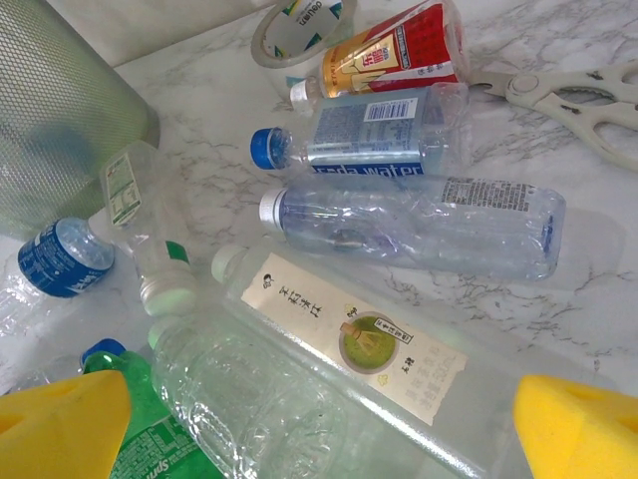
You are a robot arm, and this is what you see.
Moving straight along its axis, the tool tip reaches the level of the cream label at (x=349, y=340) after 0.084 m.
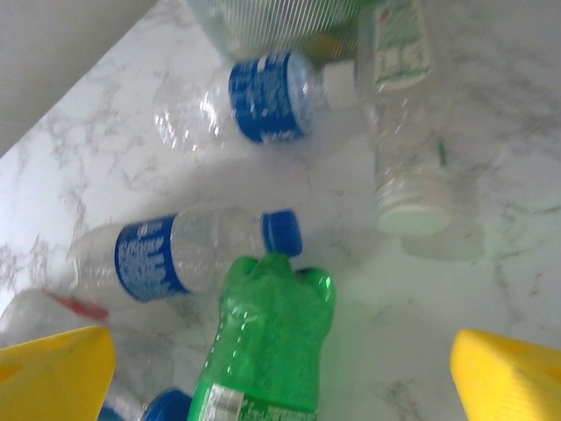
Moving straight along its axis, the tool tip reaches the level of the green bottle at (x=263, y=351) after 0.046 m.
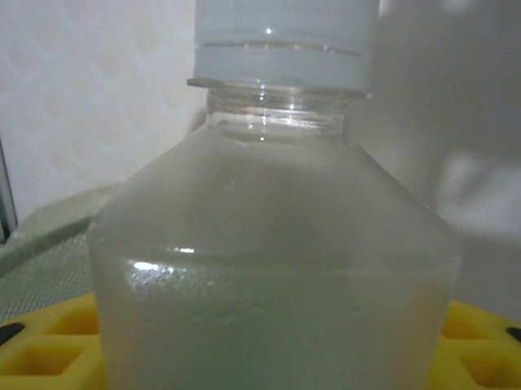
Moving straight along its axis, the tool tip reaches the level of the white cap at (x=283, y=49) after 0.010 m.
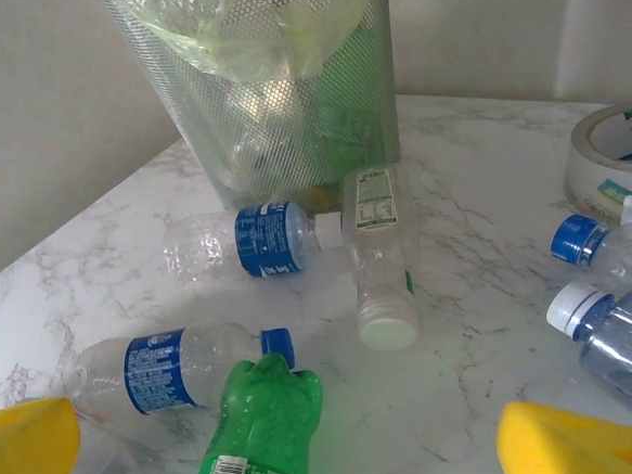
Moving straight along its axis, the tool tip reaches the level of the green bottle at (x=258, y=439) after 0.094 m.
